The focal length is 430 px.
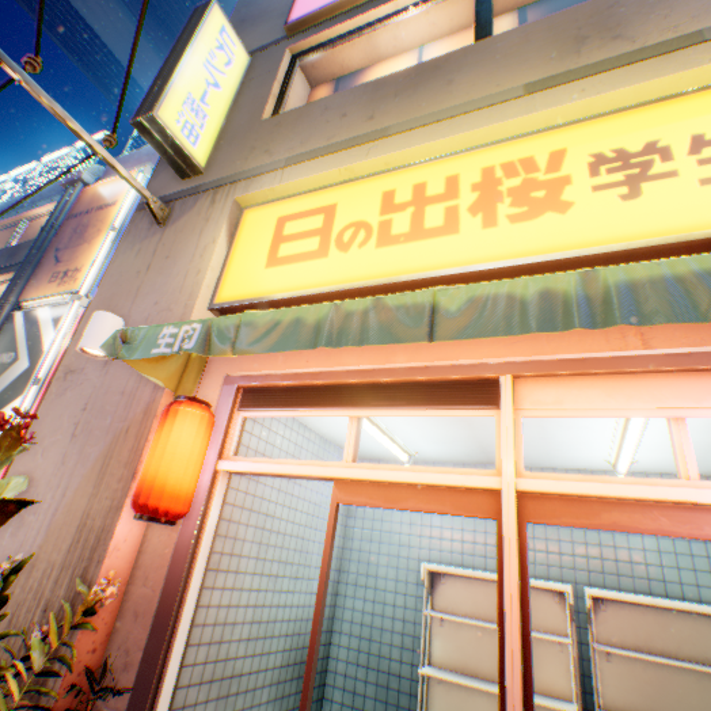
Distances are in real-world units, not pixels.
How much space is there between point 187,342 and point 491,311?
1.96 meters

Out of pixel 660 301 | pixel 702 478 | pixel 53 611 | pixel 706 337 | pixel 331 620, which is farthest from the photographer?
pixel 331 620

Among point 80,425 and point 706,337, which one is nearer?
point 706,337

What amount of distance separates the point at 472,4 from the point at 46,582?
7702mm

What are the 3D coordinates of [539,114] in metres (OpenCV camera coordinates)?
(1.53, -2.02, 3.61)

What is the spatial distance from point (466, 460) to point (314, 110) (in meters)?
4.77

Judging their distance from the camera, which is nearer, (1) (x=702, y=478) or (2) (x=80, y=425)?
(2) (x=80, y=425)

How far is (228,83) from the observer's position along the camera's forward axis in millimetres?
6020

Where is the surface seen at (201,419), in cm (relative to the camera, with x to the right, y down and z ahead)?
(-129, 53, 360)

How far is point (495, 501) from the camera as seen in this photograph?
2760mm

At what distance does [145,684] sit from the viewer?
3.04 metres

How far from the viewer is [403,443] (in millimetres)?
5377

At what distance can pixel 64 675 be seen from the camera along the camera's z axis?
301cm

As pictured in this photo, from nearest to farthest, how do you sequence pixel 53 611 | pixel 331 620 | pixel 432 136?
pixel 53 611 < pixel 432 136 < pixel 331 620

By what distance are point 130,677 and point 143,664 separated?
13 cm

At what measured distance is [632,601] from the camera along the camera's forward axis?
14.1 feet

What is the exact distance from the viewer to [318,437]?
5592mm

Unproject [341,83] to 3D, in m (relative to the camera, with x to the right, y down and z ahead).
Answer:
(-0.22, -4.08, 6.34)

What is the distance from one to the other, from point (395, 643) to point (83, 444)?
13.7 ft

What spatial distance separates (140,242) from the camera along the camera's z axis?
535 centimetres

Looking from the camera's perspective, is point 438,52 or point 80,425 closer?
point 80,425

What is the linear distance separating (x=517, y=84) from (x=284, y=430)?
411cm

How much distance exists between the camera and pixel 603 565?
16.0 feet
